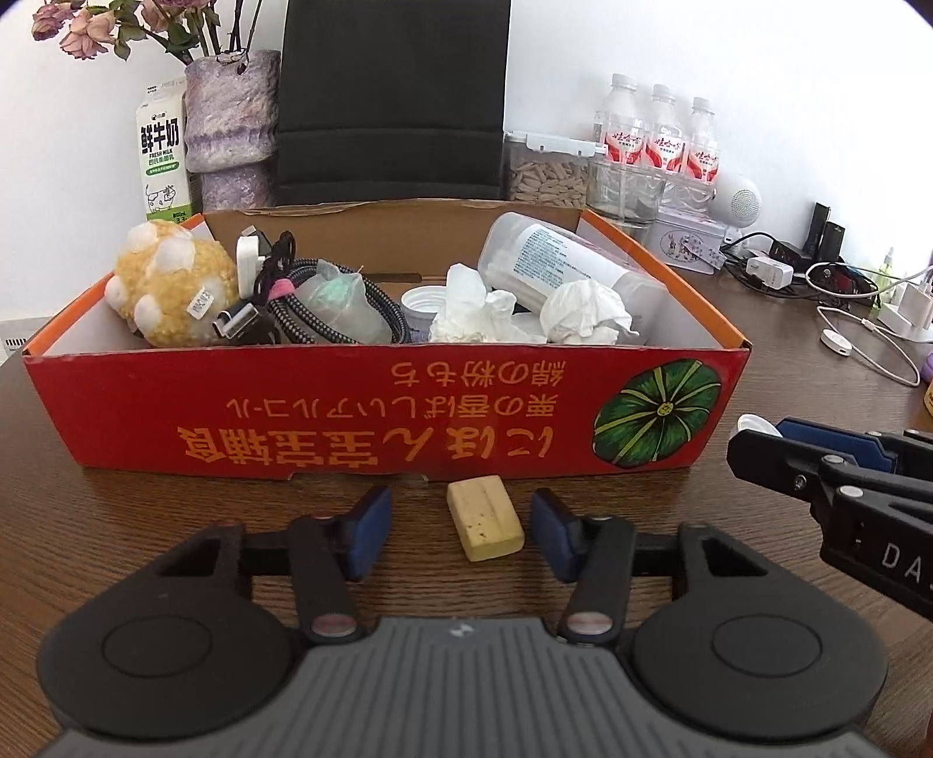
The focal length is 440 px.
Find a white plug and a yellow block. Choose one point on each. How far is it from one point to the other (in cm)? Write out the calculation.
White plug: at (249, 260), depth ≈ 16.6 cm
Yellow block: at (484, 518), depth ≈ 15.5 cm
Difference in the image plane ≈ 14.3 cm
Depth difference = 16.6 - 15.5 = 1.1 cm
Total distance = √(difference in the image plane² + depth difference²) = √(14.3² + 1.1²) = 14.3 cm
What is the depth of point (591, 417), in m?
0.16
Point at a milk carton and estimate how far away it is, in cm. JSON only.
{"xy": [164, 158], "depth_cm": 40.7}
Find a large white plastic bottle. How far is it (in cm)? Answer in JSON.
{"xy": [554, 263], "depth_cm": 19.2}
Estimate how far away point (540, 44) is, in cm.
42.1
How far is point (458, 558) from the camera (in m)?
0.15
